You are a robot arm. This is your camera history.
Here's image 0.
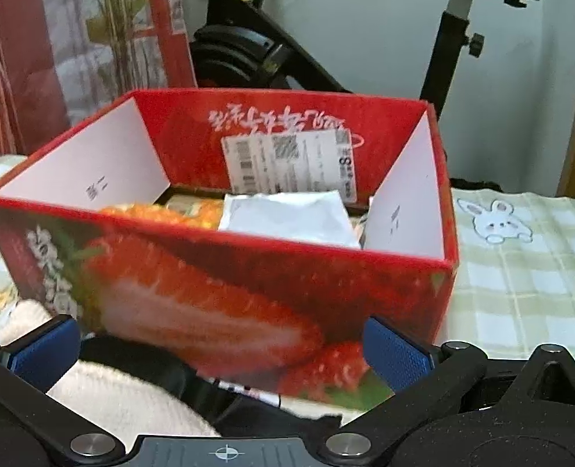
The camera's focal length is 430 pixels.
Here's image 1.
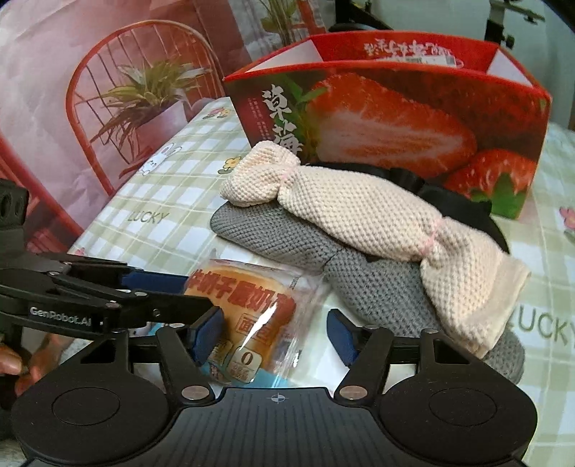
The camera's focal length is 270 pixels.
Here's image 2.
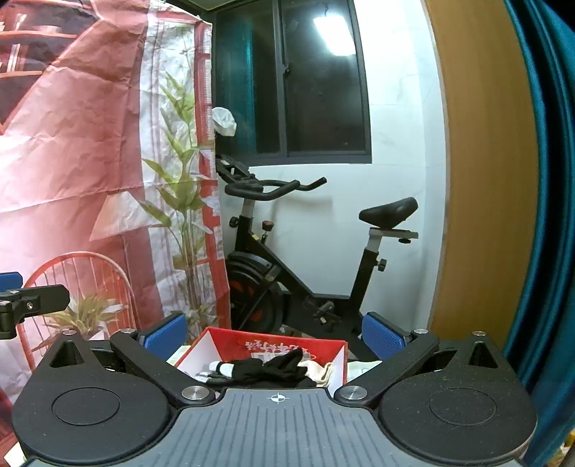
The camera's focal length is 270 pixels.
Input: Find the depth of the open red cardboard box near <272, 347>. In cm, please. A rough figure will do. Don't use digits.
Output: Fifty-four centimetres
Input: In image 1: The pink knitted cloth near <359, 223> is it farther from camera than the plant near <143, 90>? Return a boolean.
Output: False
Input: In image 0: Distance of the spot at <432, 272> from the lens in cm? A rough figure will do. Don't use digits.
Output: Nineteen centimetres
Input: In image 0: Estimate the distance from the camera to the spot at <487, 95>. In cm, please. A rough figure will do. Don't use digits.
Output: One hundred thirteen centimetres
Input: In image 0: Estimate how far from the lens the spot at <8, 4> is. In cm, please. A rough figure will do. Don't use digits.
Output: Fifty-four centimetres
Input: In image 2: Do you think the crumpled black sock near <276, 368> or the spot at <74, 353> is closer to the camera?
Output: The spot at <74, 353>
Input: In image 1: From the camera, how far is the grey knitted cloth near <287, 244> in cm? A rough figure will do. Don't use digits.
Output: Twenty-one centimetres
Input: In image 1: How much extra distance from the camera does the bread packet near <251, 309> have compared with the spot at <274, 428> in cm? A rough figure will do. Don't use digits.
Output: Eleven centimetres
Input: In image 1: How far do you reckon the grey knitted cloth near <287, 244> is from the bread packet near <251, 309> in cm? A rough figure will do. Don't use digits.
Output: Seven centimetres
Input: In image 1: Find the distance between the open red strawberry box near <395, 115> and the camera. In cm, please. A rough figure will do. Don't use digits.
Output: Eighteen centimetres
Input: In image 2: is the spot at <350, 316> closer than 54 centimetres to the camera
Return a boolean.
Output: False
